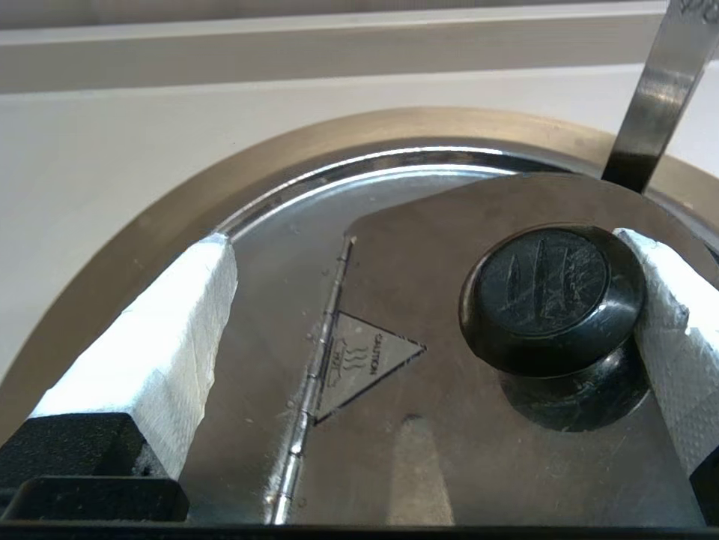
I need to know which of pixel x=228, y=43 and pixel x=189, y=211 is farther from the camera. Pixel x=228, y=43.
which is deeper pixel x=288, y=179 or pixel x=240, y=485 Pixel x=288, y=179.
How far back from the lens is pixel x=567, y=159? 21.8 centimeters.
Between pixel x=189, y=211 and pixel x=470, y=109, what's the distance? 14.8 centimeters.
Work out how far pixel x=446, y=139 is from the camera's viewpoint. 23.5 centimeters.
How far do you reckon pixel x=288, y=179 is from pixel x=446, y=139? 7.9 centimeters.
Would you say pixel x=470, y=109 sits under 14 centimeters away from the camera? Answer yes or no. No.
